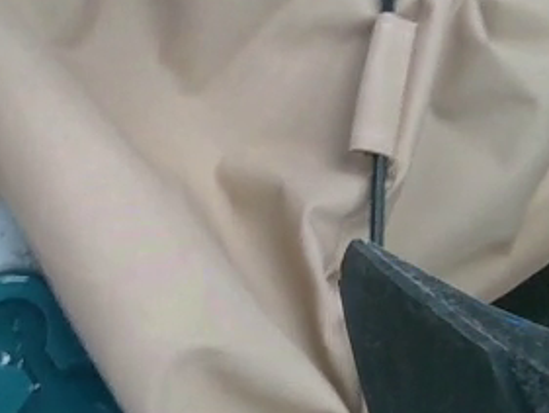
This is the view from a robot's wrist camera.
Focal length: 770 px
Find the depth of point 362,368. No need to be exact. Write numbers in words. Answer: six inches
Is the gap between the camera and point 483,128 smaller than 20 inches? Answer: yes
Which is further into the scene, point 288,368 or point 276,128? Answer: point 276,128
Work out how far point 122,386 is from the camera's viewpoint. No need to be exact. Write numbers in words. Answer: eleven inches
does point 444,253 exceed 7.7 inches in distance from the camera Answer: yes
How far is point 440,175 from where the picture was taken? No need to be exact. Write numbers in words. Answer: sixteen inches
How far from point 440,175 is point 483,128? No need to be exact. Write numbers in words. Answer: one inch
